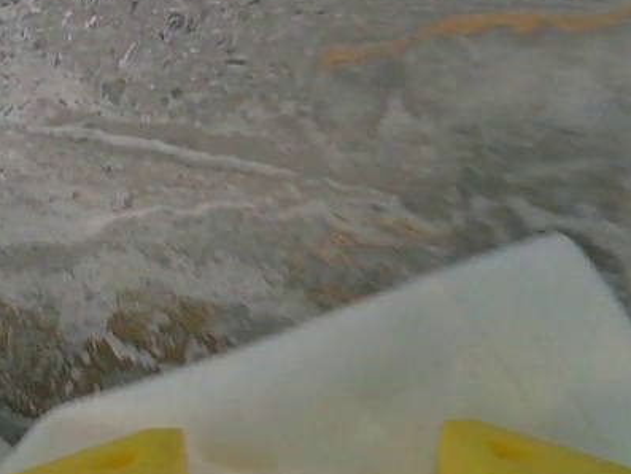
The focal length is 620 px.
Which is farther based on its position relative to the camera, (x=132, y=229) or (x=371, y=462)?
(x=132, y=229)

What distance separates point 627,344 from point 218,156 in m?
0.08

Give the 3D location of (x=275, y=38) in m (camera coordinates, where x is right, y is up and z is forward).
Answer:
(-0.007, 0.037, 0.115)

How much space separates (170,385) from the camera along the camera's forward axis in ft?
0.38

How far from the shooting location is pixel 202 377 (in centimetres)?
11.3

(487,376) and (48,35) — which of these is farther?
(48,35)

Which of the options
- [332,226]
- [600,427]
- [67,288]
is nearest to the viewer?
[600,427]

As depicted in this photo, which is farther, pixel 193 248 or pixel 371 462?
pixel 193 248

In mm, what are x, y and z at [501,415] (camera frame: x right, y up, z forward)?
(29, -28, 97)

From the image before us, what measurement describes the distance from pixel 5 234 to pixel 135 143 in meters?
0.04

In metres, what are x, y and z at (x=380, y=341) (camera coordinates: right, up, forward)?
(0.011, -0.017, 0.103)

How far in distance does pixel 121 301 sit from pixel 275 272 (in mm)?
36

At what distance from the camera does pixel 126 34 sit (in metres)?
0.12

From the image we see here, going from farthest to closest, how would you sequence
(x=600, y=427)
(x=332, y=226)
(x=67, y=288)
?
1. (x=67, y=288)
2. (x=332, y=226)
3. (x=600, y=427)

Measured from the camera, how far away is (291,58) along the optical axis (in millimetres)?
114

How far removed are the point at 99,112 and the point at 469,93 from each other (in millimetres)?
75

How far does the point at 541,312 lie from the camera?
0.320 ft

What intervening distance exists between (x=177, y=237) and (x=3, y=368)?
2.25 inches

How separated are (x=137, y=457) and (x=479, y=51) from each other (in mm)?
81

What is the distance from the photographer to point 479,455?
0.260ft

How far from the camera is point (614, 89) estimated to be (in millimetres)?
98

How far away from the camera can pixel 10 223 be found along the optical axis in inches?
5.47

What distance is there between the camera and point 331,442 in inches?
3.98
